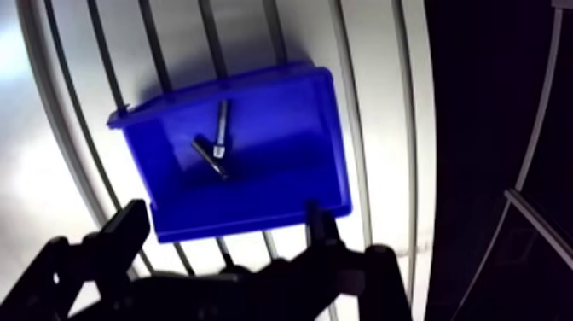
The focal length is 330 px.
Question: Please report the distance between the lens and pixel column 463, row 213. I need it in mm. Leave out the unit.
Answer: 1463

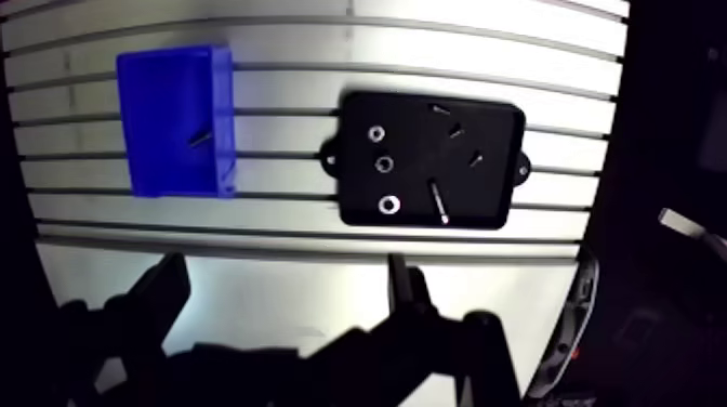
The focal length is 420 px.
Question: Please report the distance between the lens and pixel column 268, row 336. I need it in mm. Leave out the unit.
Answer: 557

